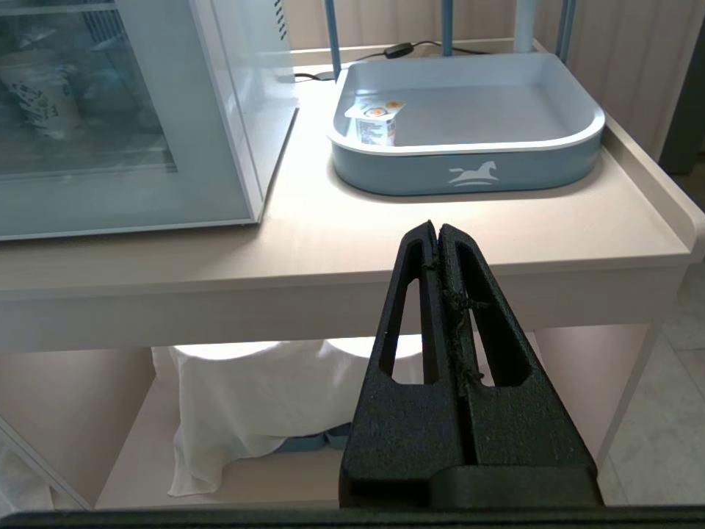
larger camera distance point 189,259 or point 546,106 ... Point 546,106.
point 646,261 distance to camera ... 44 cm.
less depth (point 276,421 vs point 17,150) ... Point 17,150.
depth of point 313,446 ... 85 cm.
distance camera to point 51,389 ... 76 cm.
